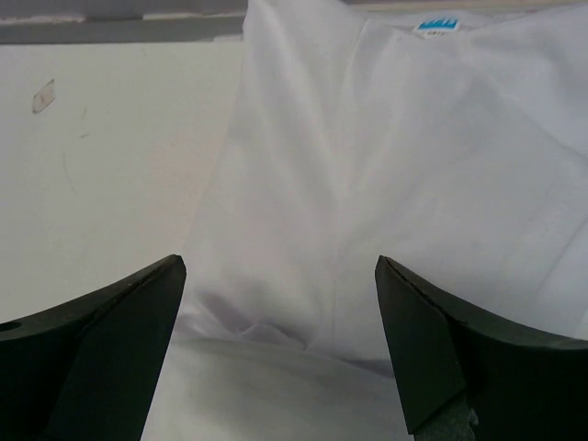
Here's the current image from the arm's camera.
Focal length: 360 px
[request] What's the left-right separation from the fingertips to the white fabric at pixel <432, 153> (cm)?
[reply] From here, 8.1 cm to the right.
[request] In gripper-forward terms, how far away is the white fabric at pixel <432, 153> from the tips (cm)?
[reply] That'd be 7.3 cm.
